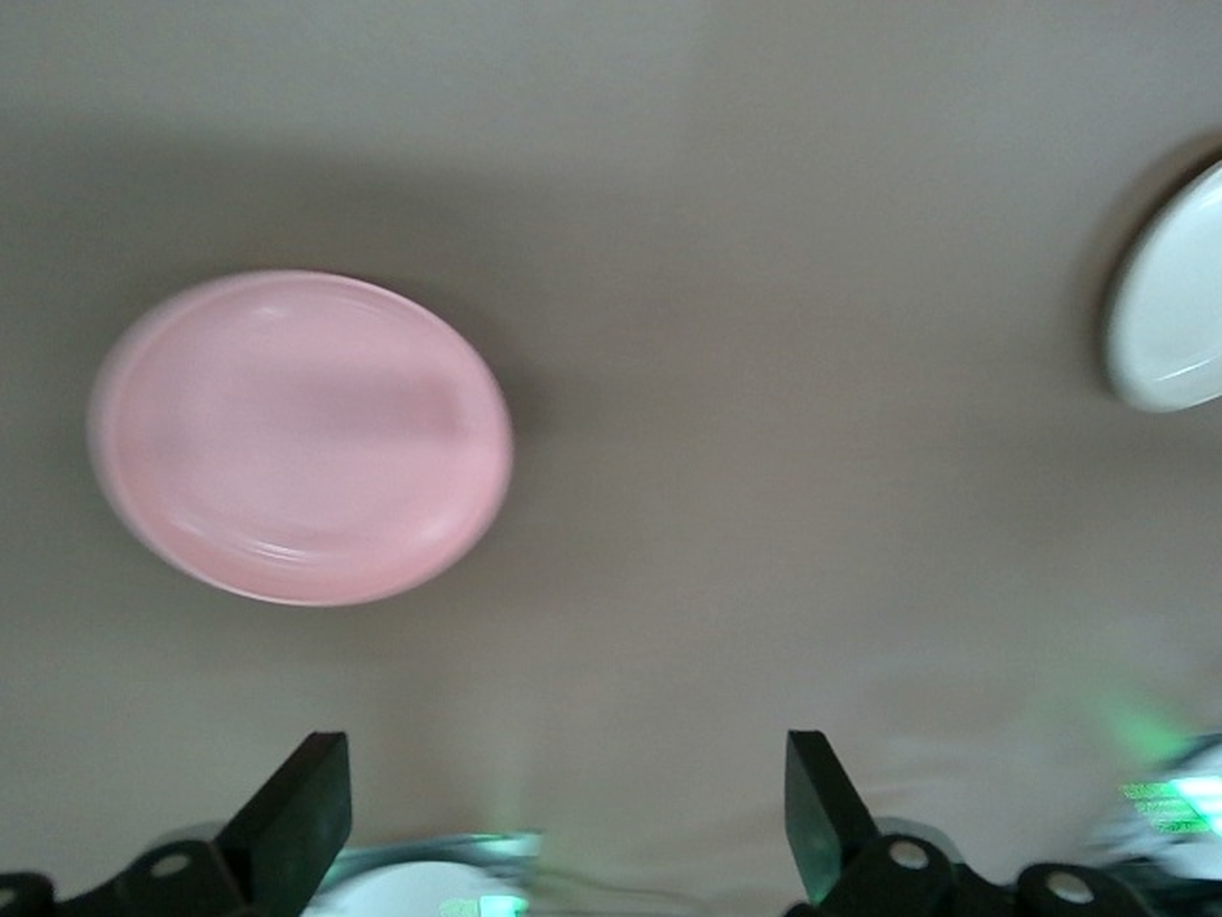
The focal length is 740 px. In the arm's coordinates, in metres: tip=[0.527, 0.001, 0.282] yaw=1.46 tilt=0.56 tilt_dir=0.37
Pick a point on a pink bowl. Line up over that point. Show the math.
Pink bowl: at (302, 440)
Going straight down, the gripper lands at: (442, 308)
Gap right in the image ≈ -0.086 m
Gap up in the image ≈ -0.063 m
Image right, in the arm's axes = (cos(yaw), sin(yaw)) = (cos(1.46), sin(1.46)) = (0.111, 0.994)
Image up, in the arm's axes = (-sin(yaw), cos(yaw)) = (-0.994, 0.111)
Move = gap right × image right + gap up × image up = -0.086 × (0.111, 0.994) + (-0.063) × (-0.994, 0.111) = (0.053, -0.092) m
Target = tip + move = (0.527, 0.001) + (0.053, -0.092) = (0.580, -0.091) m
Length of the move = √(0.053² + (-0.092)²) = 0.106 m
Lined up before the move (within 0.02 m)? 0.106 ≥ 0.02, so no
